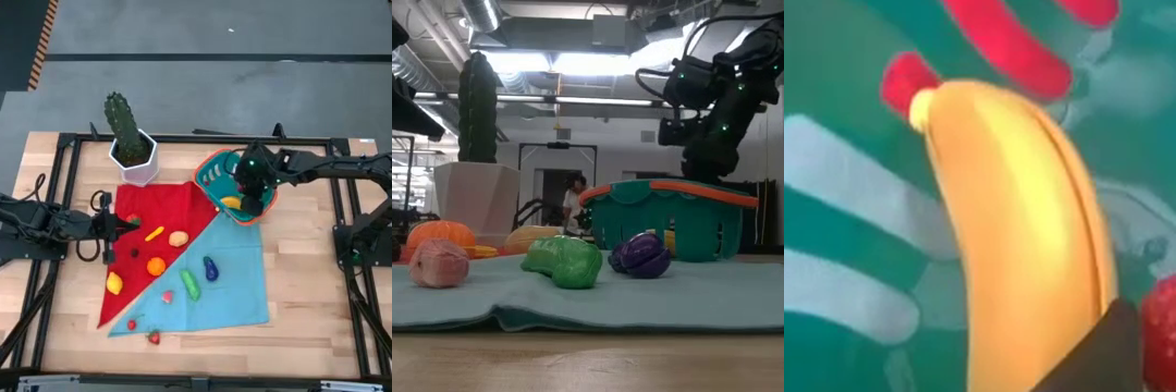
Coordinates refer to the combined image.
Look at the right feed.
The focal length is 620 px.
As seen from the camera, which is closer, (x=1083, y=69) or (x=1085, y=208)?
(x=1085, y=208)

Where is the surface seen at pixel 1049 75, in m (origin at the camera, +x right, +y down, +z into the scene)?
(0.020, -0.034, 0.175)

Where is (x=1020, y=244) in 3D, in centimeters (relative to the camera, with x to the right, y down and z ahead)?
(0.9, 1.0, 12.9)

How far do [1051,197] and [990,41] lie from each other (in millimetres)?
58

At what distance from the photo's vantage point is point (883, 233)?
0.168 metres

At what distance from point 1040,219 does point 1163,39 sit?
79 mm

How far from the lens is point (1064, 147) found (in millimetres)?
138

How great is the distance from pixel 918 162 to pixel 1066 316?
63 mm

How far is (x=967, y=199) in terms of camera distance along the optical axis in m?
0.142

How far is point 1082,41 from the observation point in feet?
0.577

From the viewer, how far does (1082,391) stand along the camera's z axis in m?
0.070

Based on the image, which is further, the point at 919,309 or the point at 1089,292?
the point at 919,309

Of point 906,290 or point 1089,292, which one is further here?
point 906,290

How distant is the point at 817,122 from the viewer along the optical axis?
134 millimetres

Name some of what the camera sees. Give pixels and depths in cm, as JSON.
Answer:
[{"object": "yellow toy banana", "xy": [1009, 242], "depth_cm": 13.2}]

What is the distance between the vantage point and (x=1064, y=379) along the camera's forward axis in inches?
2.92

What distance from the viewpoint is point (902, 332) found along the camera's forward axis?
0.171 meters

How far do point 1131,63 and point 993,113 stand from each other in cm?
5.4
